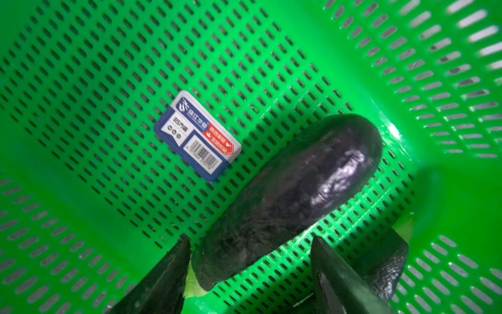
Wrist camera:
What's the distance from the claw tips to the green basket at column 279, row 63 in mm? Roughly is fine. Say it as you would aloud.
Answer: one hundred eleven millimetres
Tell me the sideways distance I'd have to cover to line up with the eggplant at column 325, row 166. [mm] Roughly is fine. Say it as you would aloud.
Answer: right: thirty-seven millimetres
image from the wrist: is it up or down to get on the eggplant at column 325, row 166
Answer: up
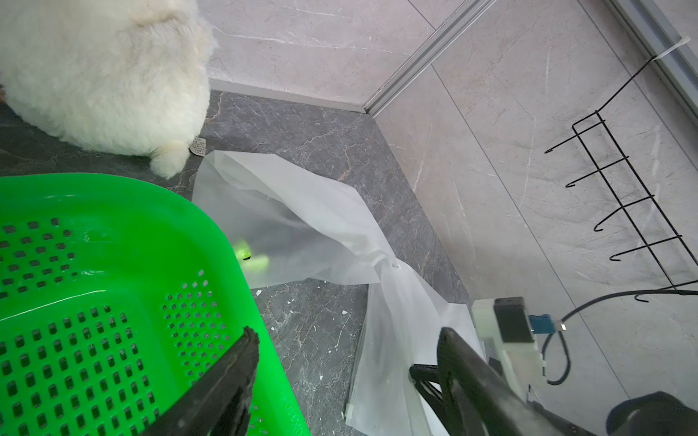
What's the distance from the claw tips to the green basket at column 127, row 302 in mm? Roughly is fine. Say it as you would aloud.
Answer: one hundred ninety-six millimetres
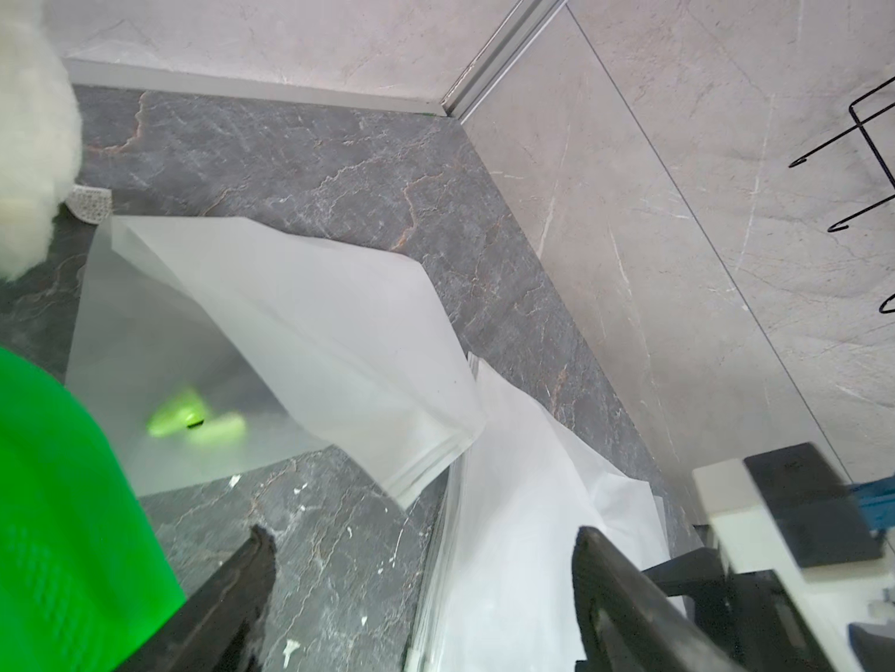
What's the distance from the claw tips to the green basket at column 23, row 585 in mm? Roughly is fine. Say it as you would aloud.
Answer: one hundred seventy-three millimetres
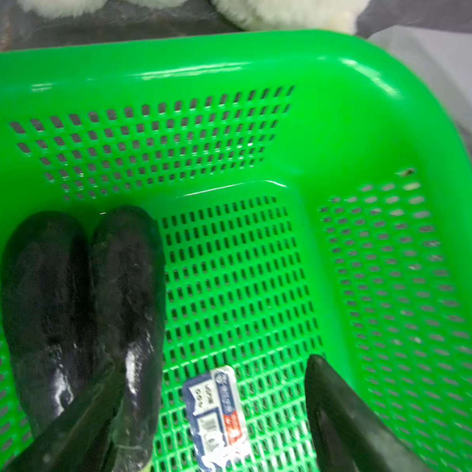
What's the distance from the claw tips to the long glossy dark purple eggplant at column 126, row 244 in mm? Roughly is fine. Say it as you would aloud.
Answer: seventy-eight millimetres
